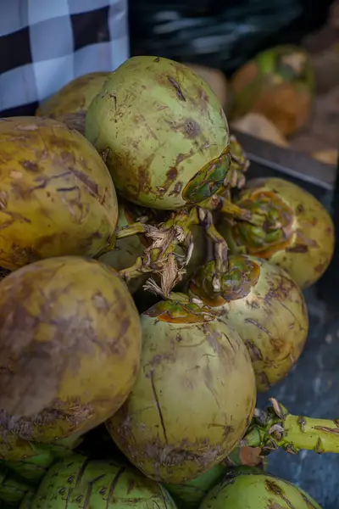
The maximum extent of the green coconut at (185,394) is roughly 19.0 cm.
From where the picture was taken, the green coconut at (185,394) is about 96.4 cm away.
